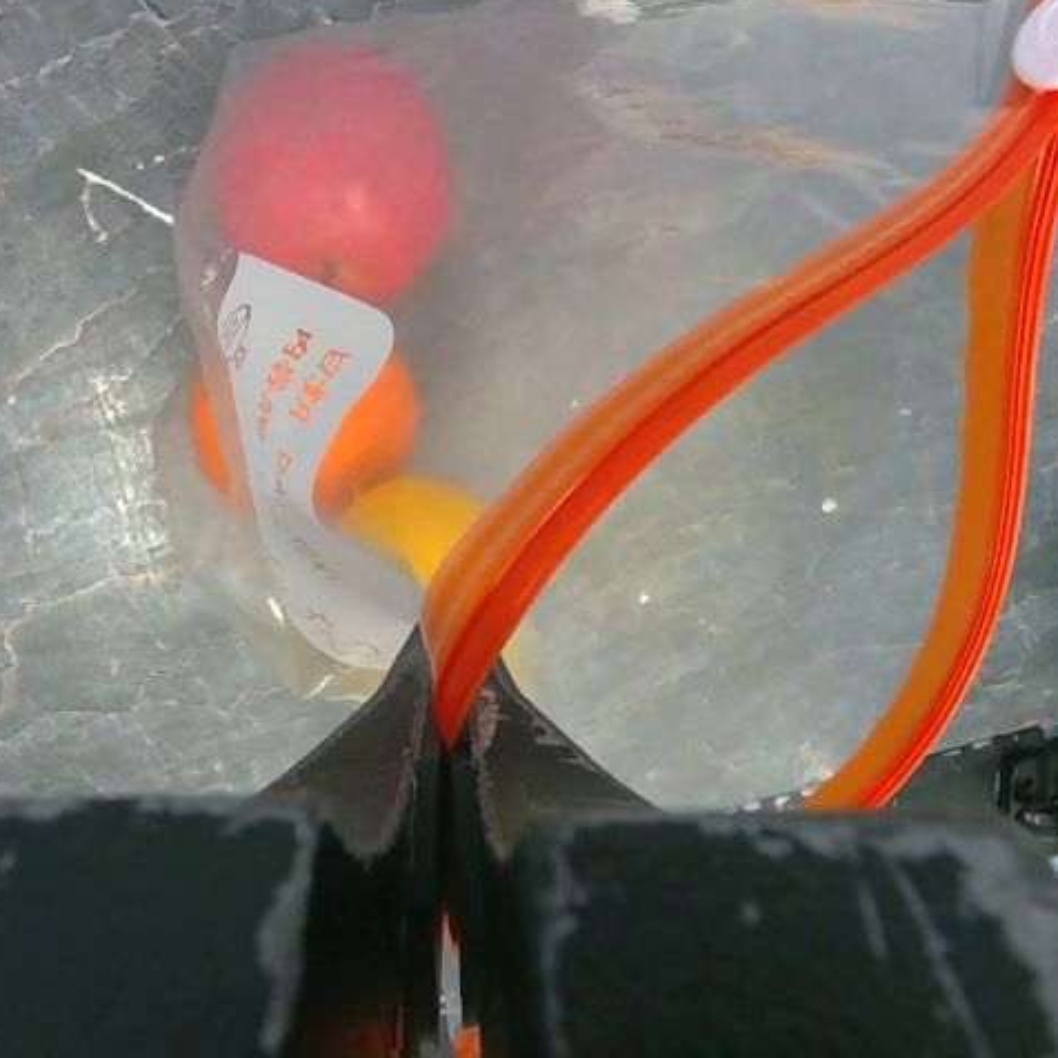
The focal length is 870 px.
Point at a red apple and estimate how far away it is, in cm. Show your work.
Pixel: (332, 170)
Edge pixels: (221, 117), (452, 211)
Apparent size = sqrt((452 - 221)**2 + (211 - 117)**2) = 249 px
Actual size ~ 8.9 cm
Depth = focal length * actual size / apparent size = 870 * 8.9 / 249 = 31.1 cm
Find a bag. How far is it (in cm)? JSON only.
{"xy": [452, 230], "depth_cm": 33.4}
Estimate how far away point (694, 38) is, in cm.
33.5
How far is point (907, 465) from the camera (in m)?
0.406
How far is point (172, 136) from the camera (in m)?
0.308
